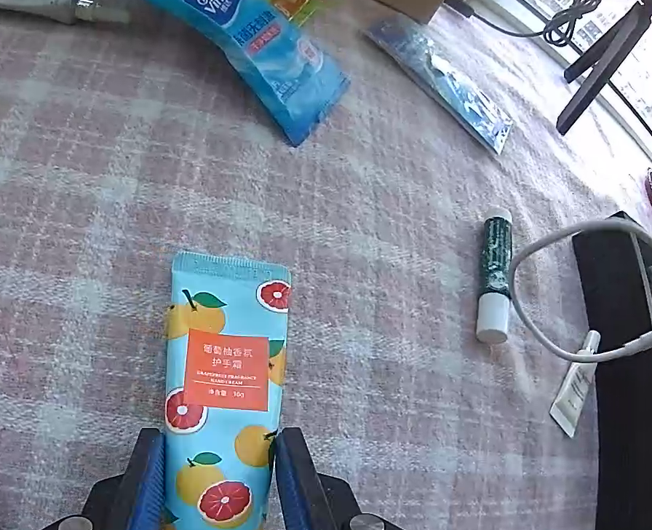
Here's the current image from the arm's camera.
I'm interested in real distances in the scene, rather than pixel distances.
**Question:** Kindly provide the distance between the spot at pixel x=69, y=34 and the spot at pixel x=450, y=253.
**Answer:** Roughly 196 millimeters in a straight line.

**Question:** which one closer to camera, the spot at pixel x=557, y=475 or the spot at pixel x=564, y=59?
**Answer:** The spot at pixel x=557, y=475, by the look of it.

**Question:** Would you say the spot at pixel x=265, y=418 or the spot at pixel x=69, y=34 is farther from the camera?
**Answer:** The spot at pixel x=69, y=34.

**Question:** Measure how far the spot at pixel x=9, y=504 and the spot at pixel x=557, y=475 are from each other.
**Answer:** Estimated: 243 millimeters.

**Question:** Camera-to-spot at pixel x=279, y=526 range?
**Answer:** 122 millimeters from the camera.

